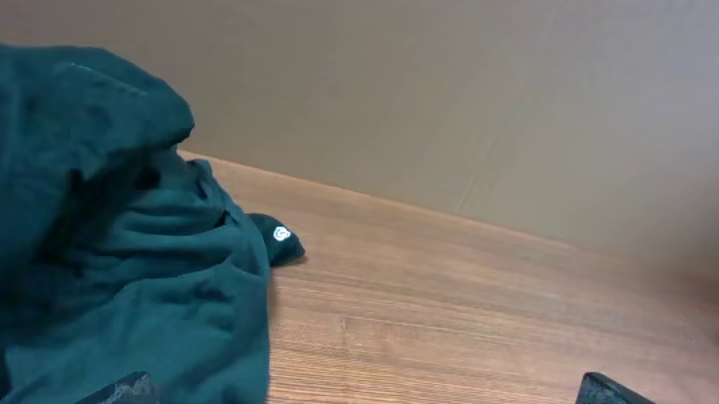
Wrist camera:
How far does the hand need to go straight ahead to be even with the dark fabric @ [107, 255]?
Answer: 6.8 in
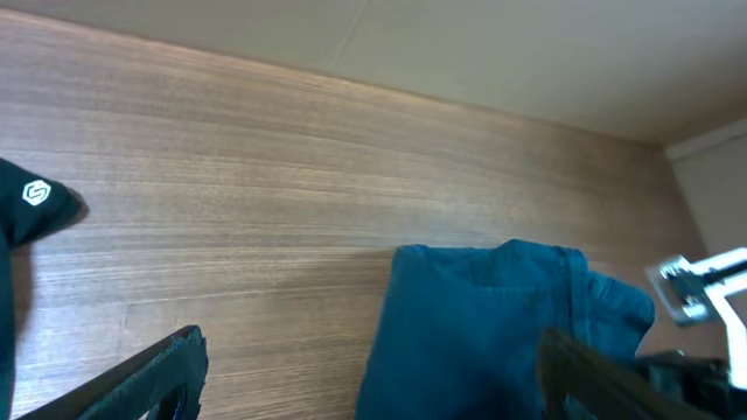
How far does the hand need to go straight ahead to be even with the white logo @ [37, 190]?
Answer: 7.9 in
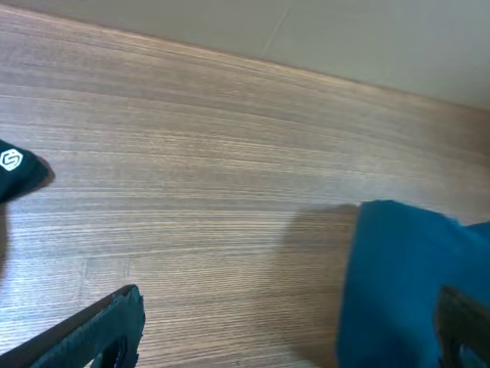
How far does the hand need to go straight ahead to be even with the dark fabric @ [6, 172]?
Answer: 7.9 in
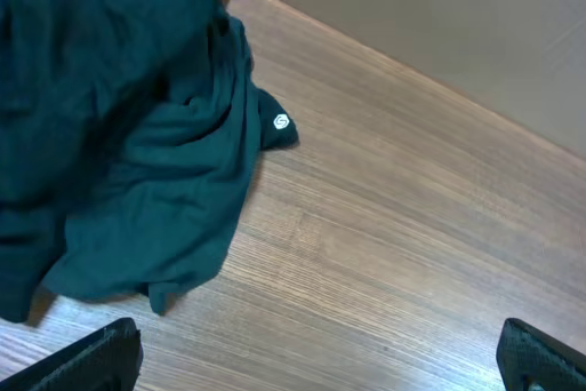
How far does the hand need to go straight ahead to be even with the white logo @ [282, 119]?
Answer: 14.8 in
